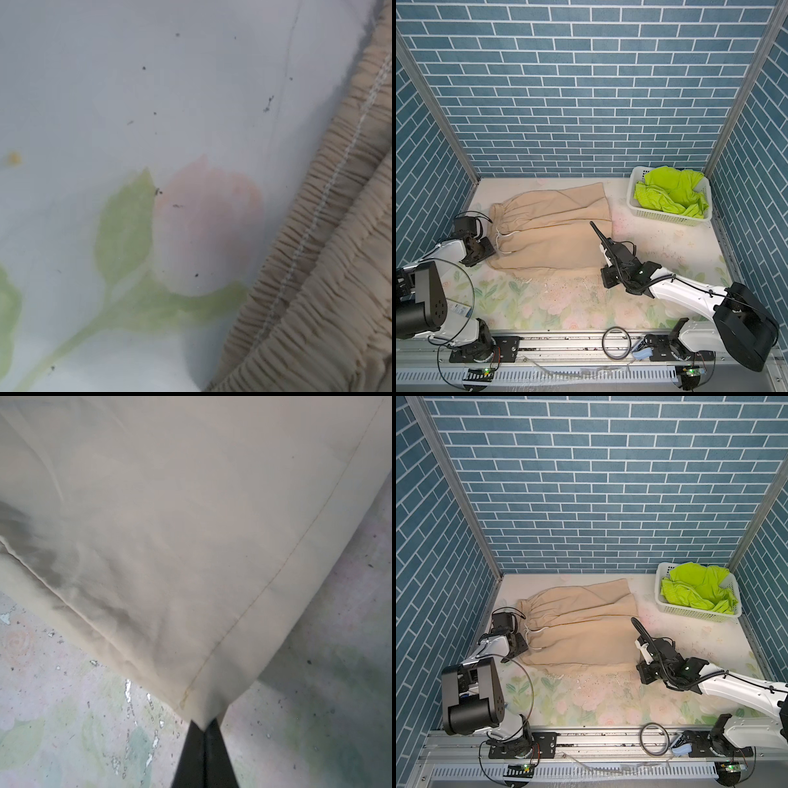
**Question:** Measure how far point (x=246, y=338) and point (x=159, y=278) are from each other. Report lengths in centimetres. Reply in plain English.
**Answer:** Straight-line distance, point (x=246, y=338) to point (x=159, y=278): 3.7 cm.

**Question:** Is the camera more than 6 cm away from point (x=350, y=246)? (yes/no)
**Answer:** yes

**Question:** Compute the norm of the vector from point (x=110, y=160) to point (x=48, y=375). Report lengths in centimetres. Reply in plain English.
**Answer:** Going straight from point (x=110, y=160) to point (x=48, y=375) covers 7.3 cm.

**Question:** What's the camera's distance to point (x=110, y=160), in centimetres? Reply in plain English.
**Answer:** The depth of point (x=110, y=160) is 12.5 cm.

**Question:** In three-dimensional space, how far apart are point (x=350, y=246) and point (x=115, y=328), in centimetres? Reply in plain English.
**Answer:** The segment joining point (x=350, y=246) and point (x=115, y=328) has a length of 8.5 cm.

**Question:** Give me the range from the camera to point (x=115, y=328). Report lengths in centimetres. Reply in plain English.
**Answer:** Point (x=115, y=328) has a depth from the camera of 12.0 cm.

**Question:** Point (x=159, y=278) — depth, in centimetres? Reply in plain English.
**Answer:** Along the camera's viewing axis, point (x=159, y=278) is 11.9 cm out.

